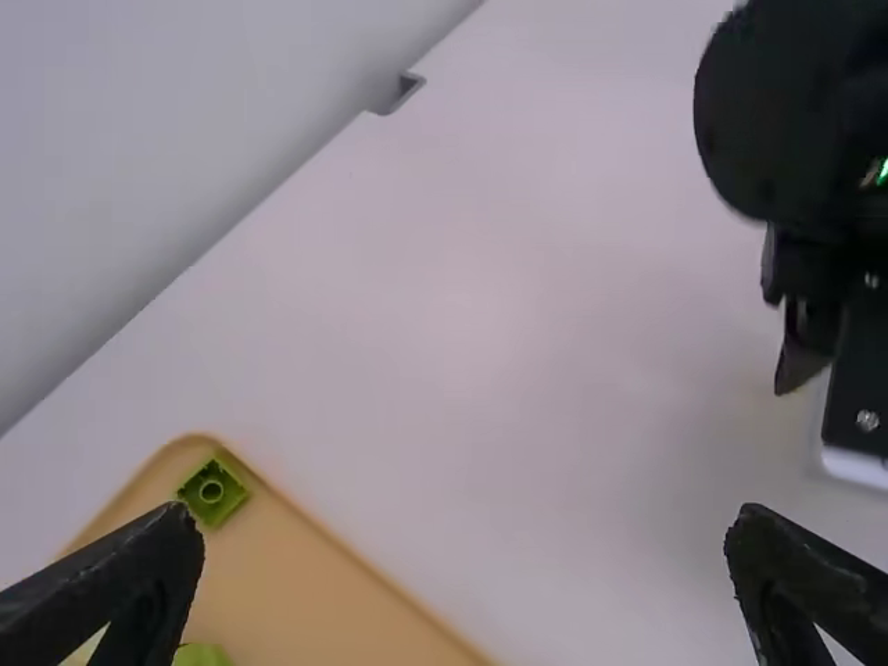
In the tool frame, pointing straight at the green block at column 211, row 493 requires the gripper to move down.
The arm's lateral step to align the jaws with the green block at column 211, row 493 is 0.153 meters left.
